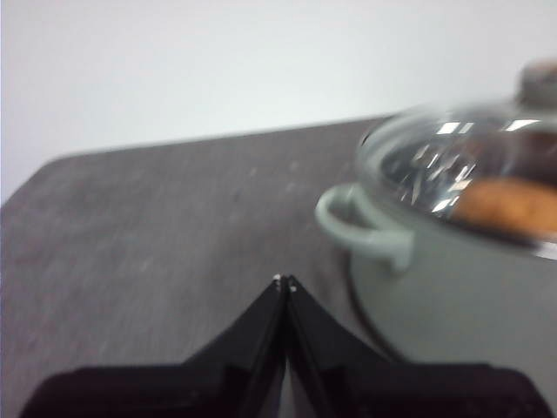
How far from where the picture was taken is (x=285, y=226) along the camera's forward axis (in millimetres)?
463

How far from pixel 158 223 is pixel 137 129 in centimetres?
32.1

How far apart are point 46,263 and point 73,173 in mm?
268

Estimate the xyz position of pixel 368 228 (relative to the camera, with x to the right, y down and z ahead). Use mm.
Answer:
(52, 12, 246)

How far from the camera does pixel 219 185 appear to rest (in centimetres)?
57.6

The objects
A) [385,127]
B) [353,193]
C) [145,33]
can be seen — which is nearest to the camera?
[353,193]

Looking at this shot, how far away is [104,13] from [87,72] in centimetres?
10.2

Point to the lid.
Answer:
(452, 160)

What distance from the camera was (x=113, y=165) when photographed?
0.68m

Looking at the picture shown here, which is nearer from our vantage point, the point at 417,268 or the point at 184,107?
the point at 417,268

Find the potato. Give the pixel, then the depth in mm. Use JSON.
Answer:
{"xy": [505, 208], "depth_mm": 273}

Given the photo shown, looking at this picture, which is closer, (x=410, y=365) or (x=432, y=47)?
(x=410, y=365)

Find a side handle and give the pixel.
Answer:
(361, 230)

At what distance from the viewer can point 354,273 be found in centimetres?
30.9

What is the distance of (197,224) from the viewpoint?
0.48 metres

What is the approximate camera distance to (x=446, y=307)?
0.708 feet

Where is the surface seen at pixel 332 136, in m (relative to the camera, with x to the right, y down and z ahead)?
(0.085, -0.133, 0.718)

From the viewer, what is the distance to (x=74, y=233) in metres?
0.49

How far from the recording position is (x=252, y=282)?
15.00 inches

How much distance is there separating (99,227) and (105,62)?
0.34 m
